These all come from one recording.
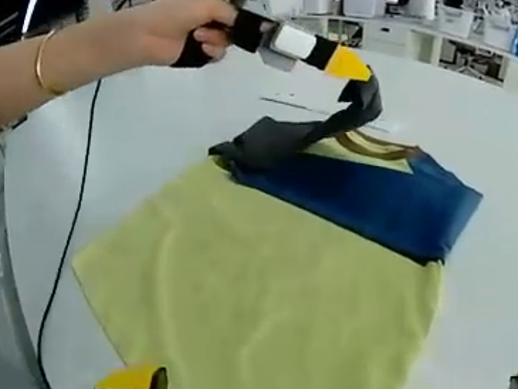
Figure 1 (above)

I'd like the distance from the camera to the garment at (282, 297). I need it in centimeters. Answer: 24 cm
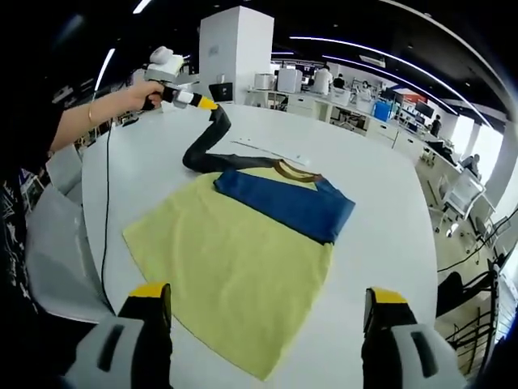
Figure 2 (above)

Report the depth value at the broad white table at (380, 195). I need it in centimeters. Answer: 40 cm
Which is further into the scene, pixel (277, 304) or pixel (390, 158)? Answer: pixel (390, 158)
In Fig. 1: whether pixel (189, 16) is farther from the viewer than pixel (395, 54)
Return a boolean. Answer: false
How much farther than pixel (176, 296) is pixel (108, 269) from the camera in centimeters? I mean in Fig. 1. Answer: 4 cm
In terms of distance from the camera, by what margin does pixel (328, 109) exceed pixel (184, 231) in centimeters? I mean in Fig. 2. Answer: 214 cm
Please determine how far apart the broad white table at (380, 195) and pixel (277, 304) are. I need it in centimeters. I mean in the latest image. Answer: 40 cm
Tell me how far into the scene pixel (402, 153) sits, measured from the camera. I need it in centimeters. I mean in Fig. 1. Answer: 38 cm
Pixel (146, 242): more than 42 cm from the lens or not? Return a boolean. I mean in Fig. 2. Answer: false
